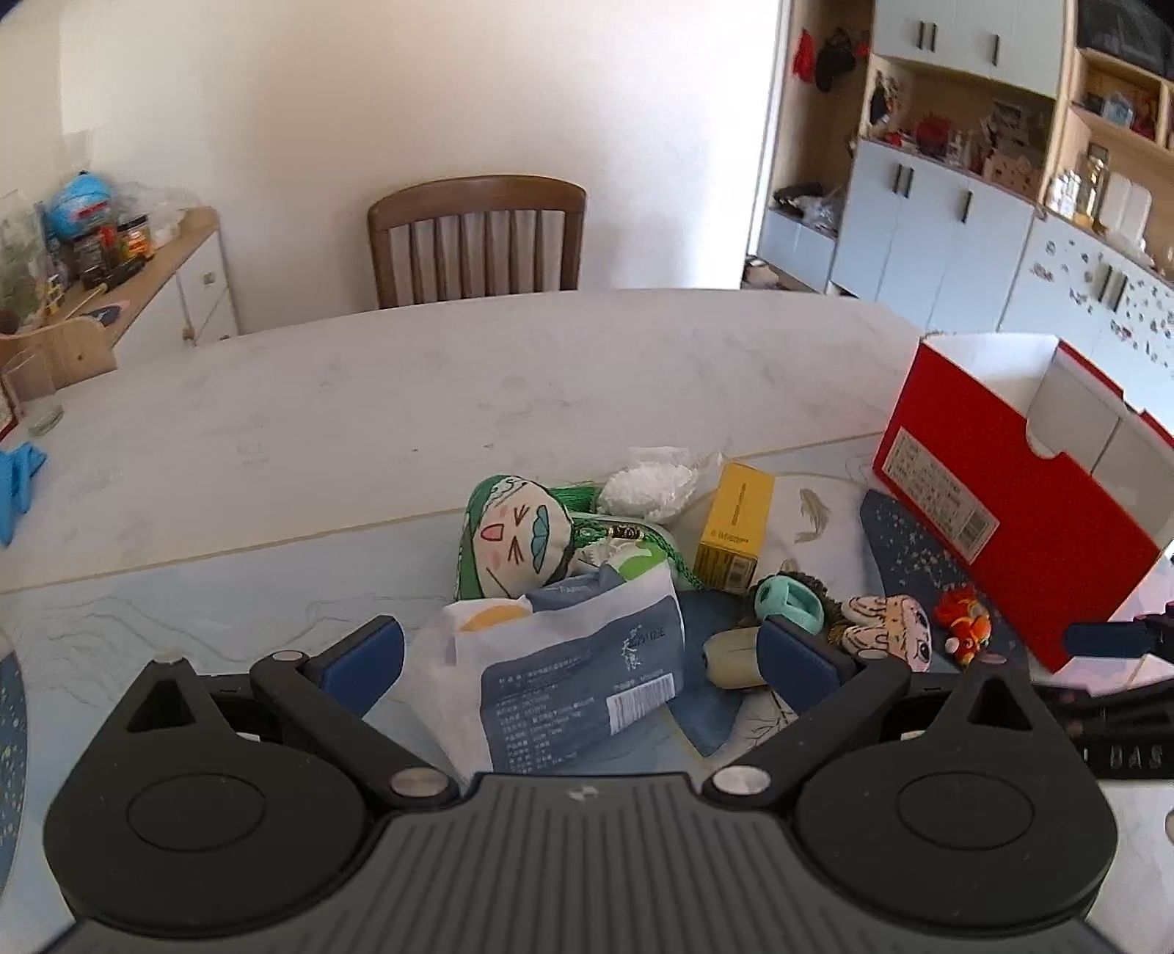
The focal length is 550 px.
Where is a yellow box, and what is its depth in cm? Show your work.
Location: (735, 528)
Opposite edges: (707, 520), (765, 536)
Span in the image = sqrt((765 - 707)^2 + (536 - 520)^2) = 60 px
True span ≈ 3.1 cm
Depth = focal length * true span / span in the image = 550 * 3.1 / 60 = 28.4 cm
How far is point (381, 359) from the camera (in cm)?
44.3
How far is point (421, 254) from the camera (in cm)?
102.8
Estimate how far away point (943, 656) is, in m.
0.246
